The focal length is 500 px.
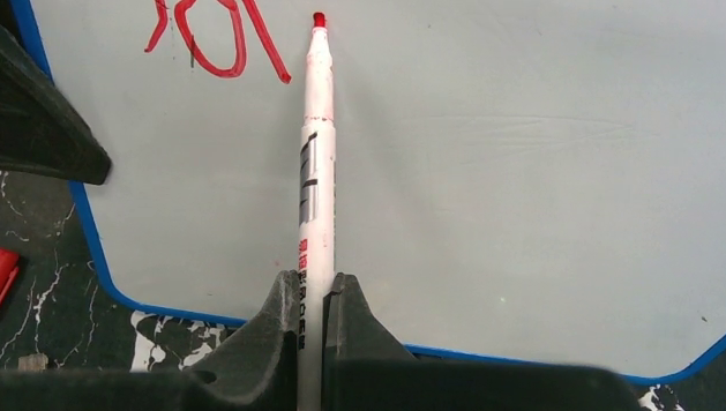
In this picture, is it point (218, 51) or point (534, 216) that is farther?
point (534, 216)

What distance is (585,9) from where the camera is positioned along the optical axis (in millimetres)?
142

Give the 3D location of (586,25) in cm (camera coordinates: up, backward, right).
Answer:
(5.1, -14.5, 6.3)

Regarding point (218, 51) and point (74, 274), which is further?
point (74, 274)

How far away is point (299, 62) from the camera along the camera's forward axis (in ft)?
0.51

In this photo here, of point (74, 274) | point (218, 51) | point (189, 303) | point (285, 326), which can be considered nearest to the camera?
point (285, 326)

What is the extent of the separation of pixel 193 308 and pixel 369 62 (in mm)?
155

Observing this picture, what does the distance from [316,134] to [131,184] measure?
0.10m

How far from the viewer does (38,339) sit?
10.14 inches

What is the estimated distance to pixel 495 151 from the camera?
17.4 cm

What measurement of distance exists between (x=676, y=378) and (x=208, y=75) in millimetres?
264

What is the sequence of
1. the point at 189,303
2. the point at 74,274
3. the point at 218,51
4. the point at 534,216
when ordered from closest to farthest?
the point at 218,51 < the point at 534,216 < the point at 189,303 < the point at 74,274

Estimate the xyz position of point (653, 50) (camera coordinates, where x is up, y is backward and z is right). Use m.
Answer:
(0.045, -0.148, 0.084)

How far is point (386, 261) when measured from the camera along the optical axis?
0.699ft

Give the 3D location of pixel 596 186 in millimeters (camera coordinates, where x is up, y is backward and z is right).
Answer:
(7, -180, 83)

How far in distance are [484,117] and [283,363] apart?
114 mm

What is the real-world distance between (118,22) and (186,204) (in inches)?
2.91

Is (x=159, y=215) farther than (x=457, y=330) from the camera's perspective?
No

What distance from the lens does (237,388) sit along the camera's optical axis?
2.55 inches

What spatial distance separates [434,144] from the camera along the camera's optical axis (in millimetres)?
174

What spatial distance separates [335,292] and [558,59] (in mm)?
96

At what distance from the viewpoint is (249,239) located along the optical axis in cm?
21.2

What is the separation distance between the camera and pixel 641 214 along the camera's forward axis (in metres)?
0.19
